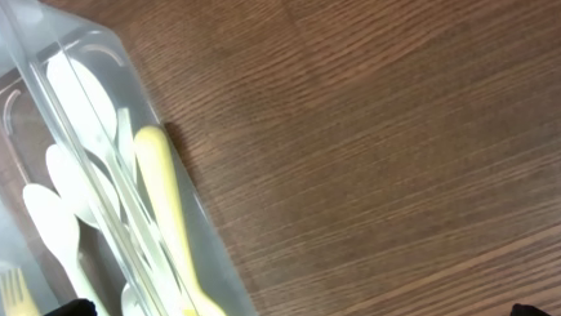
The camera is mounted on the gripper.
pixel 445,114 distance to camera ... 0.23 meters
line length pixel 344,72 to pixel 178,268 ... 0.15 meters
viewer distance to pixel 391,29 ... 0.23 meters
